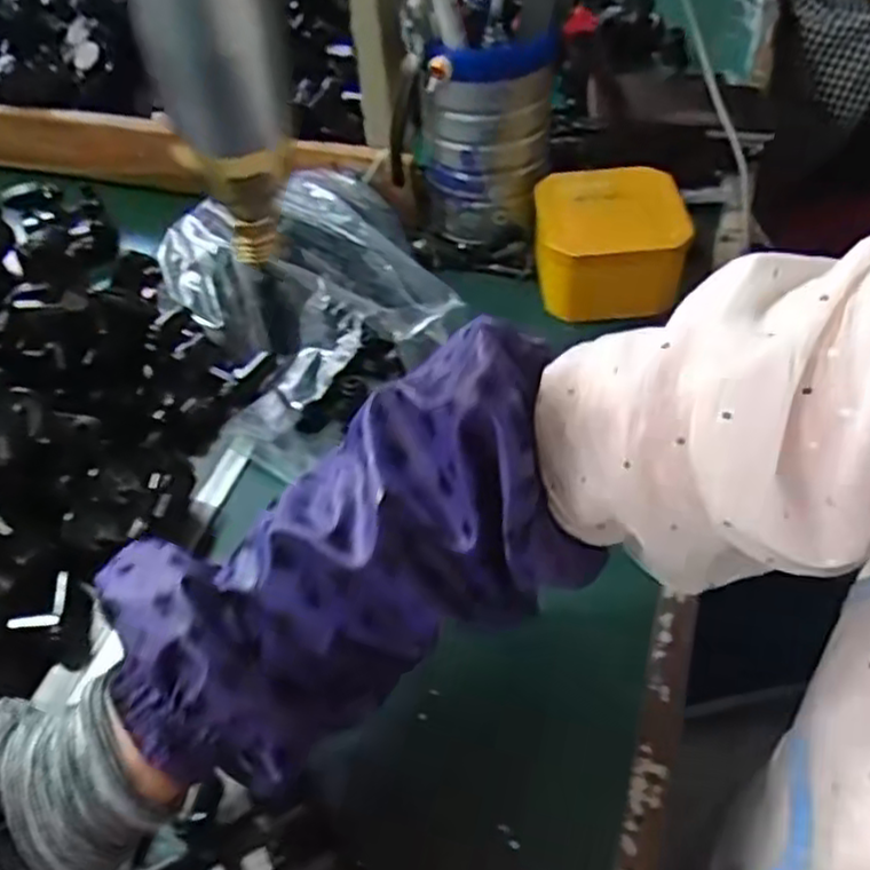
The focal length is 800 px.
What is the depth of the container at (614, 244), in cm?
58.5
